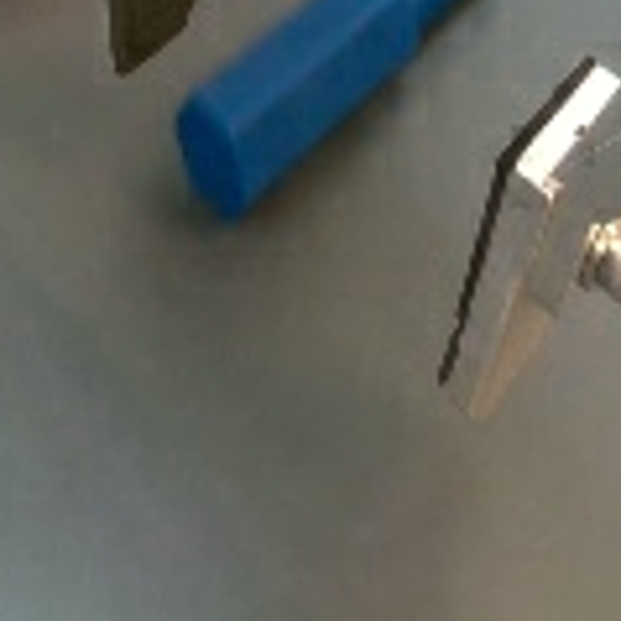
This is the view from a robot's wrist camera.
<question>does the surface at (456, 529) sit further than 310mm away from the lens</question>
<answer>No.</answer>
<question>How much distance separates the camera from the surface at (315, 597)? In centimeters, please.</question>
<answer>14cm, roughly.</answer>
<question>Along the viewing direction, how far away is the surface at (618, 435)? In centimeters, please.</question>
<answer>The depth is 16cm.</answer>
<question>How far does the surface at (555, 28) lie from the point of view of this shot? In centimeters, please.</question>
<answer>21cm or so.</answer>
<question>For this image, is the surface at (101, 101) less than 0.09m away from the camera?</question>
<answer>No.</answer>
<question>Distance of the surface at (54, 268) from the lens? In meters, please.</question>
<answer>The surface at (54, 268) sits about 0.16m away.</answer>
